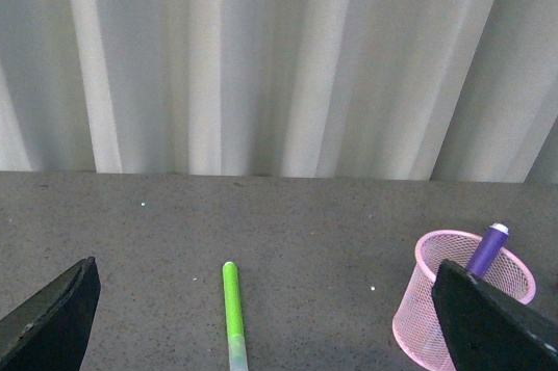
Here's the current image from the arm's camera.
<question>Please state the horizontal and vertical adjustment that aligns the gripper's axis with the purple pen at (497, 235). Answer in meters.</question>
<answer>0.227m right, 0.143m down</answer>
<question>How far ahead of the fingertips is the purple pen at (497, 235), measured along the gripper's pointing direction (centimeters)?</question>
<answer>21.0cm</answer>
